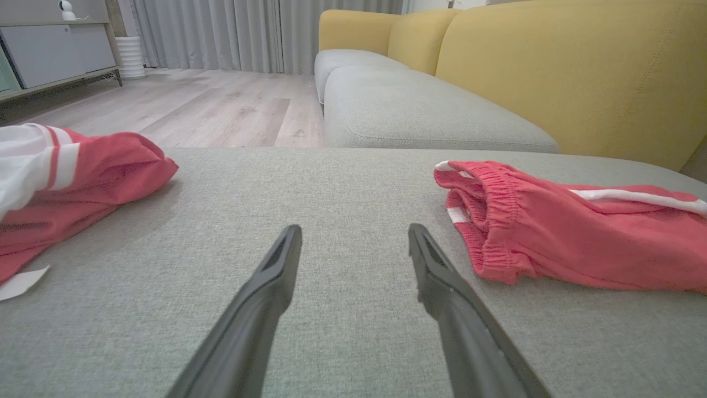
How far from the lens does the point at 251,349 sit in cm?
6.0

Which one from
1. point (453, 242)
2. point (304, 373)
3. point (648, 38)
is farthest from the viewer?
point (648, 38)

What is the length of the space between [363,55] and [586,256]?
6.576 ft

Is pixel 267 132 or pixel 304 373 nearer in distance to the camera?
pixel 304 373

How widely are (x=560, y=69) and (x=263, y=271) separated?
0.95 meters

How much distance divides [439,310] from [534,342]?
119 mm

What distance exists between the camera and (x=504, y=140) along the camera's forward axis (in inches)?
24.37

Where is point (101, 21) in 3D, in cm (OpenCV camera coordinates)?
(-193.0, -144.8, 192.4)

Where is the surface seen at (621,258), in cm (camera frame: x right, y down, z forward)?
(17.9, 3.1, 17.4)

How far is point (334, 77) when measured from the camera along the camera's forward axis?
1.20 metres

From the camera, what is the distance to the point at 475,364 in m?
0.06

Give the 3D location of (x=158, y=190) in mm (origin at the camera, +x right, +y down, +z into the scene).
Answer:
(-192, -21, 261)

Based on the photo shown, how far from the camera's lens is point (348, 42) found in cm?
250.0

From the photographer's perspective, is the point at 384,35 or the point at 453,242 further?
the point at 384,35

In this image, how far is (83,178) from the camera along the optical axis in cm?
18.9

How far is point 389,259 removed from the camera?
0.653 ft

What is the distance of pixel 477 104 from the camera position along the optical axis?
77.3 centimetres

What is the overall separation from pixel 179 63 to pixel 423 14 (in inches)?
114.34

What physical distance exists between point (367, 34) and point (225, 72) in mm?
1682

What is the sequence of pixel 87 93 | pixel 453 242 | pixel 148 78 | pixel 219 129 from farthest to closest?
pixel 148 78, pixel 87 93, pixel 219 129, pixel 453 242

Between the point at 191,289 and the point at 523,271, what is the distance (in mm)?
217

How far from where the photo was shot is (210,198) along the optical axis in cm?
25.3

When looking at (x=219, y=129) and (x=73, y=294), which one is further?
(x=219, y=129)
